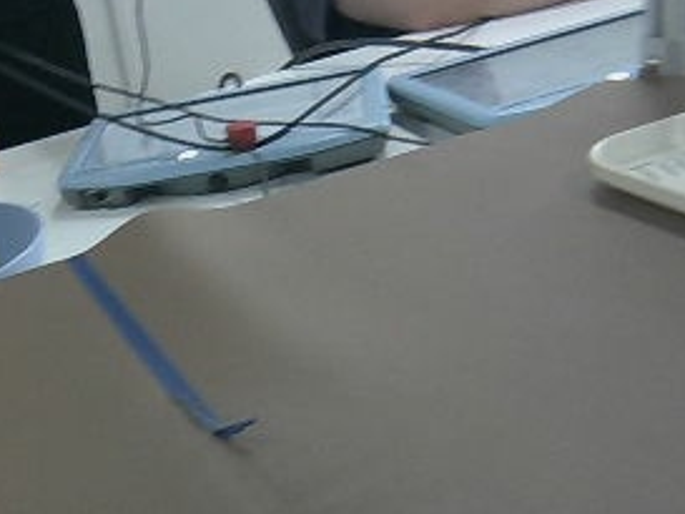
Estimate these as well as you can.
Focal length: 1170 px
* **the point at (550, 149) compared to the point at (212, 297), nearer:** The point at (212, 297)
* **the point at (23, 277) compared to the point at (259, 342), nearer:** The point at (259, 342)
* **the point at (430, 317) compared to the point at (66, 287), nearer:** The point at (430, 317)
